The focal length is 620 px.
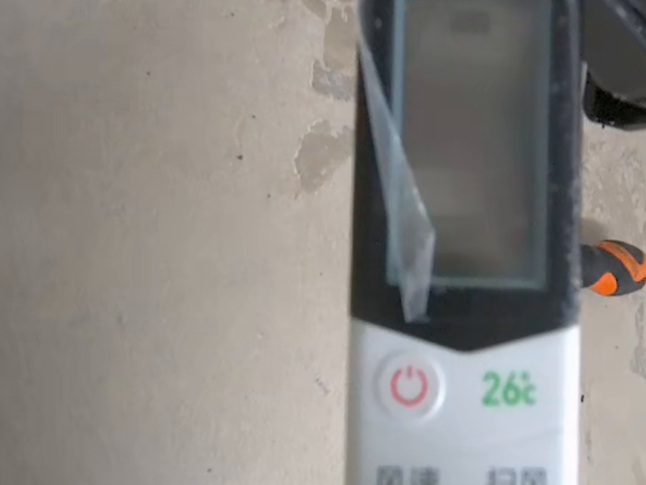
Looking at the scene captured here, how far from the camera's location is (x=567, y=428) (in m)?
0.066

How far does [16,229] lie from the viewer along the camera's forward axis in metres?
0.133

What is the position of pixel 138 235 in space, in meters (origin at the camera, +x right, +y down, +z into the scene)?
(-0.038, -0.001, 0.148)

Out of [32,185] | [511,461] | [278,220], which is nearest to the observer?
[511,461]

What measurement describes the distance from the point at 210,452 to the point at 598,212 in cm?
24.2

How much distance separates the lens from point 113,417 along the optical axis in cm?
13.9

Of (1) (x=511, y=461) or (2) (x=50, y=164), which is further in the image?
(2) (x=50, y=164)

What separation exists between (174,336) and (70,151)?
4.2 cm

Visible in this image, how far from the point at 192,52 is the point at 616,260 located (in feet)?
0.668

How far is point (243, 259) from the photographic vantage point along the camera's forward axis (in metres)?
0.164

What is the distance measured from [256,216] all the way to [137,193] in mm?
30

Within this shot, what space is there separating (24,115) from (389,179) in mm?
94

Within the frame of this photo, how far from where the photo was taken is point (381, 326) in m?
0.071

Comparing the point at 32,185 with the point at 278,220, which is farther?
the point at 278,220

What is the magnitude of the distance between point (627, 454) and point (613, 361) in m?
0.047

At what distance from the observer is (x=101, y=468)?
13.6 cm

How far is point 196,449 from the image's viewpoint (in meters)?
0.149

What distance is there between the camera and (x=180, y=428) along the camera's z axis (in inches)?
5.80

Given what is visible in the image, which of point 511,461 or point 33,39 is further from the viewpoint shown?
point 33,39

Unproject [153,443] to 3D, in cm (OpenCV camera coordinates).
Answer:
(-3.5, 4.1, 14.3)

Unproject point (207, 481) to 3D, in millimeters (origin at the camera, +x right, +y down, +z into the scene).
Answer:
(-25, 51, 149)

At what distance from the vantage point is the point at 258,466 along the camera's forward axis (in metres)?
0.158

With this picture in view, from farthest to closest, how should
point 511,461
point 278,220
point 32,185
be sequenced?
point 278,220 > point 32,185 > point 511,461
